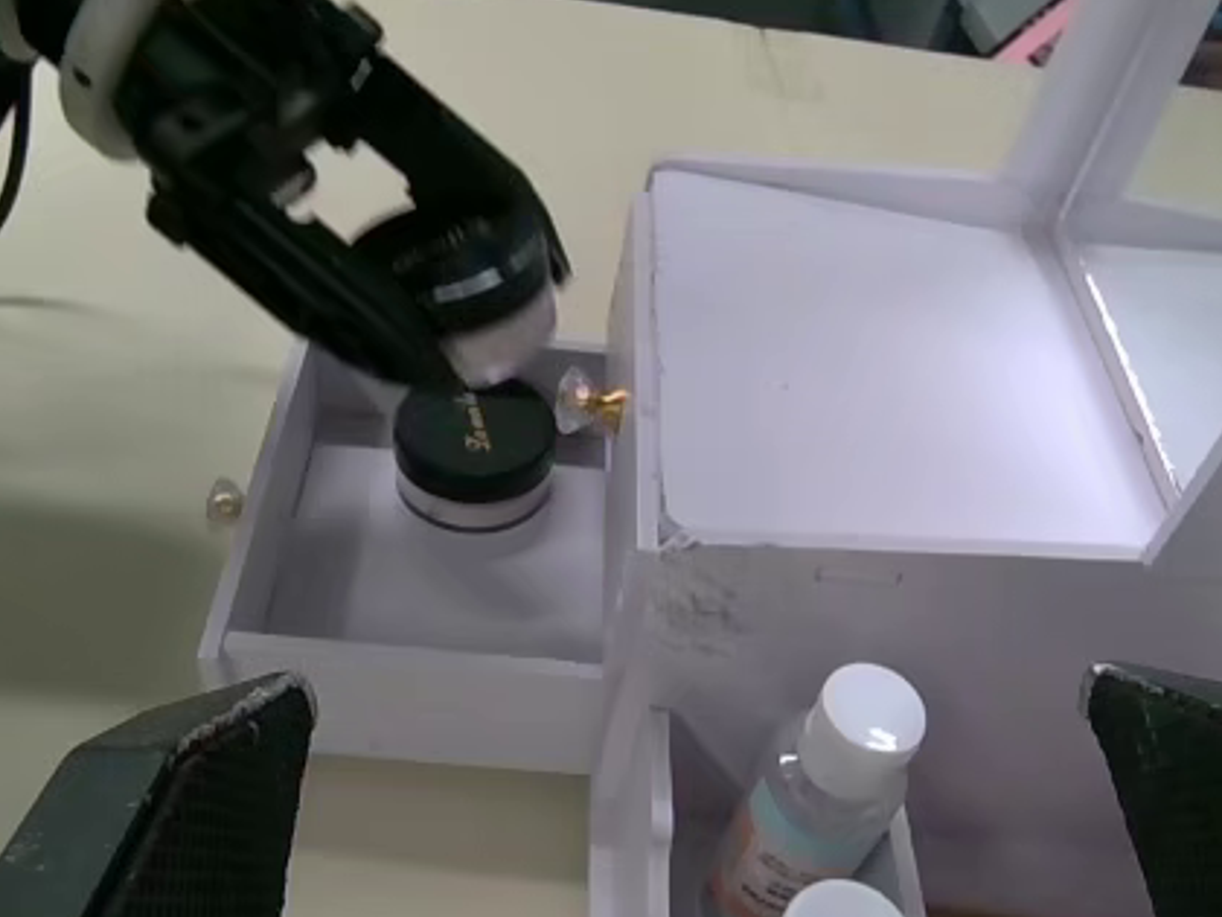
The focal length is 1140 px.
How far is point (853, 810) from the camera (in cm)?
23.8
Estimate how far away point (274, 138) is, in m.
0.253
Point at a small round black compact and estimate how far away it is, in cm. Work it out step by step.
Location: (475, 452)
Edge pixels: (396, 467), (552, 452)
Span in pixels = √((552 − 396)² + (467 − 452)²) = 157 px
True span ≈ 5.0 cm
Distance = focal length × true span / span in pixels = 1140 × 5.0 / 157 = 36.3 cm
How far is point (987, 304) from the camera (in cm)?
33.0
